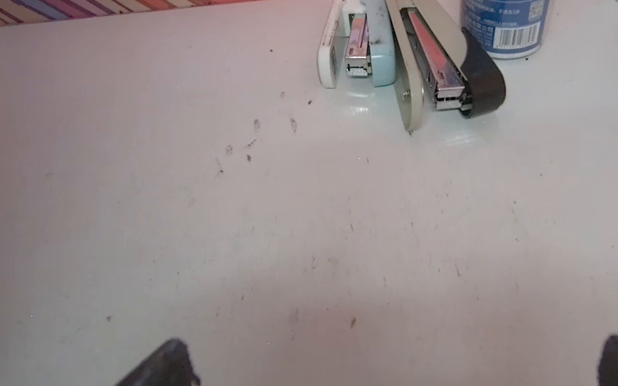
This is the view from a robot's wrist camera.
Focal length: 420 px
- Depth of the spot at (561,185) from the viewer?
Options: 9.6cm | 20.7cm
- 20.7cm
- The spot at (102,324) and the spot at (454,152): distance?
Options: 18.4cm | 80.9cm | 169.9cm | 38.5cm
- 18.4cm
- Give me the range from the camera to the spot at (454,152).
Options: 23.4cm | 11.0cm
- 23.4cm
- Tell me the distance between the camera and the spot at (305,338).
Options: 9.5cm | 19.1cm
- 19.1cm
